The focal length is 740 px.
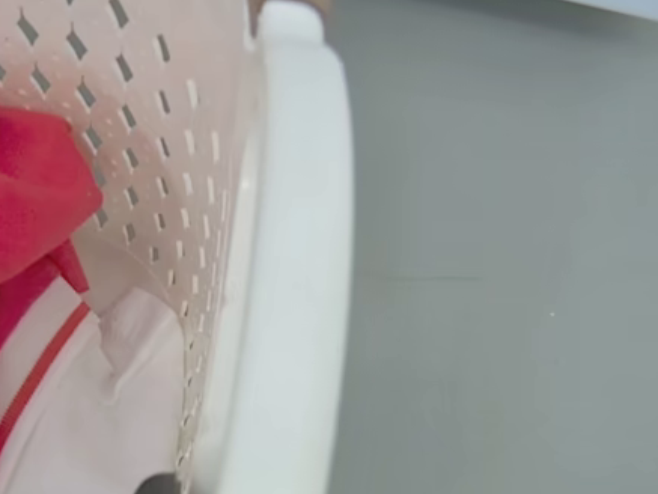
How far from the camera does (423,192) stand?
261mm

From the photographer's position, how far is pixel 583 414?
0.788ft

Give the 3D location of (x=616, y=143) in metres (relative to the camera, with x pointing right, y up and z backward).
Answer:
(0.092, 0.032, -0.272)

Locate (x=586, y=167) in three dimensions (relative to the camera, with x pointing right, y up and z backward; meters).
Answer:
(0.082, 0.024, -0.268)

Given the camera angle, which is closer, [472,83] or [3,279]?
[3,279]

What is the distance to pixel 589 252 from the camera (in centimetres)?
25.8

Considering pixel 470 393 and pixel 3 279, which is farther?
pixel 470 393

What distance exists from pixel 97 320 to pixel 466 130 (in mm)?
148

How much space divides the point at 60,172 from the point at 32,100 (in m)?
0.02

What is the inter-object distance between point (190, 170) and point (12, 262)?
0.04 m

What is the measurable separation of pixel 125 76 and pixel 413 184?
124mm

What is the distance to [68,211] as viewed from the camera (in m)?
0.16

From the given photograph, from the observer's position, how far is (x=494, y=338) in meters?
0.25

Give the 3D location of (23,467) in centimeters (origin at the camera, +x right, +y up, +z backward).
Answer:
(-6.7, -4.8, -15.4)

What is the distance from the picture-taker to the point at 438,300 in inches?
9.80

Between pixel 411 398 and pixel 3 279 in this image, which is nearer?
pixel 3 279

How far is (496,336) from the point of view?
0.25 metres

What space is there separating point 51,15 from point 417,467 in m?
0.16

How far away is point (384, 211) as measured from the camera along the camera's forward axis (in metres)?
0.26

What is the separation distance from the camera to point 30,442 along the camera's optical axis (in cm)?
15.7
